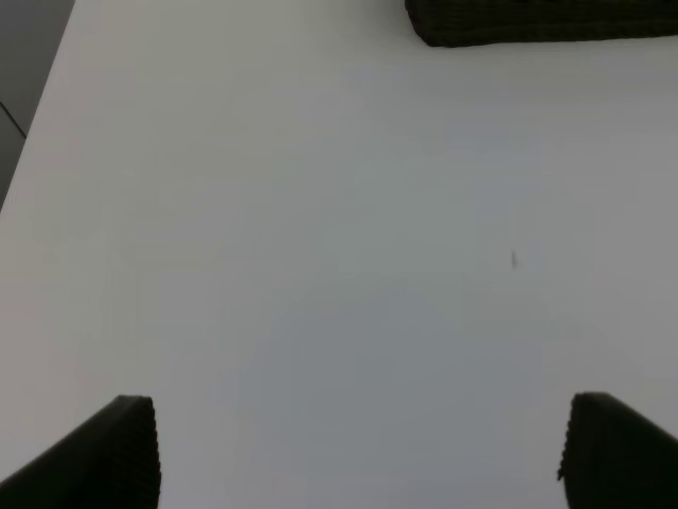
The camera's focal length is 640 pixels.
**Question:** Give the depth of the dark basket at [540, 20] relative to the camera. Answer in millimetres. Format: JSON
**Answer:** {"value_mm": 456}

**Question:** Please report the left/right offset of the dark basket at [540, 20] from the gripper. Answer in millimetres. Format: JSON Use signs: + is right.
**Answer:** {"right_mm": 136}

